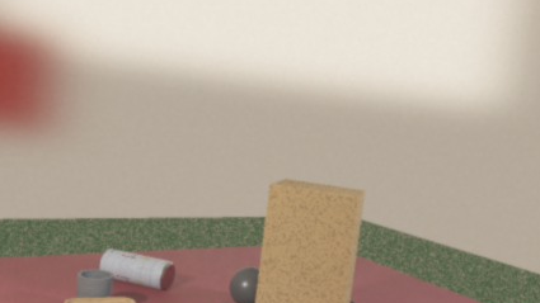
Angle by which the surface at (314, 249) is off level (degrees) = 90
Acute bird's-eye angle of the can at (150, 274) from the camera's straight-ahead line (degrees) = 72
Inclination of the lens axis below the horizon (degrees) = 4
